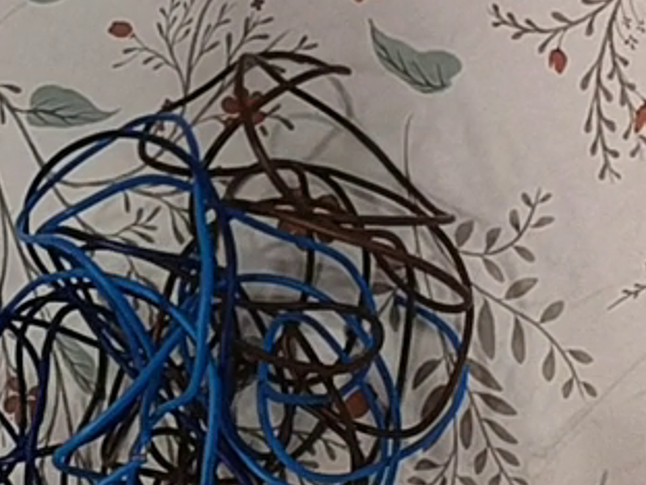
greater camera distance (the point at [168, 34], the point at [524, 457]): point at [168, 34]
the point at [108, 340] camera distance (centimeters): 18
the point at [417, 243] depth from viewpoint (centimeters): 17
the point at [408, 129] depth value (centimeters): 18
